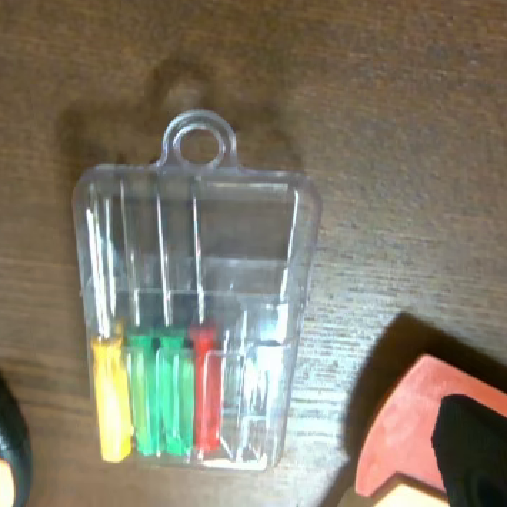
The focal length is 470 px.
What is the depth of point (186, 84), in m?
0.136
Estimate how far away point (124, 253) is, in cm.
15.9
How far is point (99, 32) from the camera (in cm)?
13.1
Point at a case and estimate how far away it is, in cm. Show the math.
Pixel: (199, 230)
Edge pixels: (81, 283), (305, 294)
Span in pixels = sqrt((305 - 81)**2 + (294 - 283)**2) = 224 px
Actual span ~ 7.9 cm
Depth = focal length * actual span / span in pixels = 470 * 7.9 / 224 = 16.6 cm
